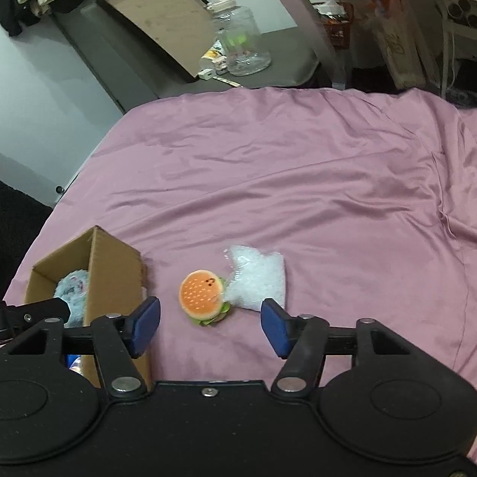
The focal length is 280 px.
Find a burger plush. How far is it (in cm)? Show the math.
Location: (203, 297)
Opposite edges: (197, 270), (209, 324)
Size in the image = √((209 − 197)² + (324 − 270)²) = 55 px
Real size ≈ 5.9 cm
Depth = focal length × real size / size in the image = 280 × 5.9 / 55 = 30.0 cm
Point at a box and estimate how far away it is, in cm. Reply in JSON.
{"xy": [111, 281], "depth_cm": 28.6}
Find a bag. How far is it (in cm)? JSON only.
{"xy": [257, 279], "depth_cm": 26.3}
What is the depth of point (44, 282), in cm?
36.2
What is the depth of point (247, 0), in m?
0.709
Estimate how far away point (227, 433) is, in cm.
4.3
